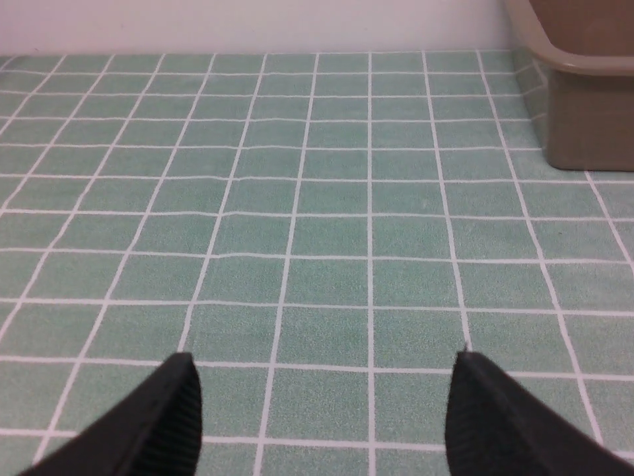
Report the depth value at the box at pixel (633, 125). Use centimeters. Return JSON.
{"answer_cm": 37.1}
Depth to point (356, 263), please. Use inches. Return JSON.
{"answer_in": 13.6}
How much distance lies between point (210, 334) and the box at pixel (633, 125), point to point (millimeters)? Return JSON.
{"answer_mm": 284}
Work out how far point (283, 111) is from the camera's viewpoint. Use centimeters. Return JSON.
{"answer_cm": 48.0}
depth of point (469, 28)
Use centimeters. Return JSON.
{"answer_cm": 54.2}
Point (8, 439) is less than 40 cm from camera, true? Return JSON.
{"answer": true}
